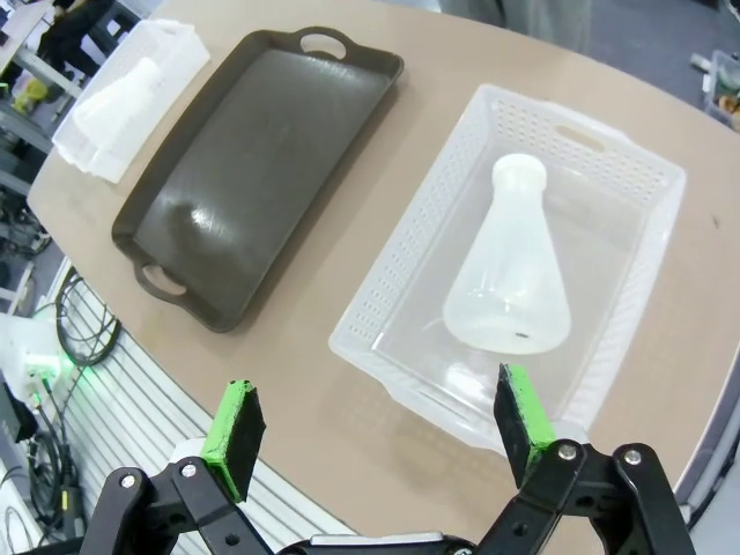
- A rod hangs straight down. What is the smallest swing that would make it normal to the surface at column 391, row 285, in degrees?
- approx. 83°
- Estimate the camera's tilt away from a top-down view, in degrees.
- approx. 22°
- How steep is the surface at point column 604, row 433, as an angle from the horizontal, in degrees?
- approx. 0°
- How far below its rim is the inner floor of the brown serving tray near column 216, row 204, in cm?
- approx. 2.4 centimetres
